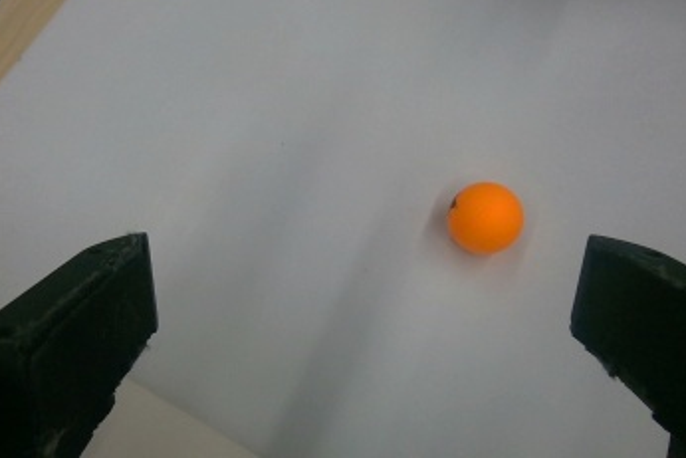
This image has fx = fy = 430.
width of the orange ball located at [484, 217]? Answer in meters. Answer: The orange ball located at [484, 217]: about 0.040m.
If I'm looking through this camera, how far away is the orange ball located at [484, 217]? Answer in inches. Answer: Estimated at 8.9in.
